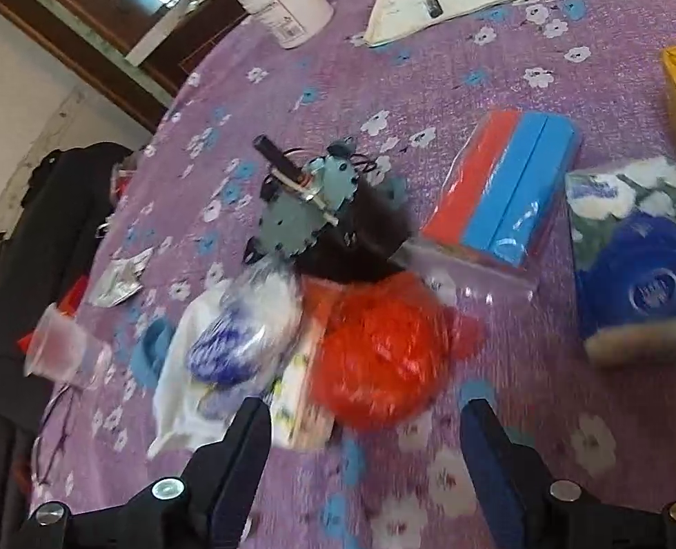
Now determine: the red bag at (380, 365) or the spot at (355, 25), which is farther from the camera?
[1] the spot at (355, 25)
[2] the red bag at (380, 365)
[1]

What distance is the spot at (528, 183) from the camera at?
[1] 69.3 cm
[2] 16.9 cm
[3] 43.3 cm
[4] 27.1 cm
[2]

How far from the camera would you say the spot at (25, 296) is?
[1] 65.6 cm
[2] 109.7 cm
[2]

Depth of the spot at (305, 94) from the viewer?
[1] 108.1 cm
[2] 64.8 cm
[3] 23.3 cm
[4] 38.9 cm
[4]

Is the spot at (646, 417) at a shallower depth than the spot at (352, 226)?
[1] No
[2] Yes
[2]

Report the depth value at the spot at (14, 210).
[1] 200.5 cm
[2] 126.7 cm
[2]

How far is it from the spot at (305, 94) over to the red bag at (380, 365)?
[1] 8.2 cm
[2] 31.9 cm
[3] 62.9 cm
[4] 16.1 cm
[2]

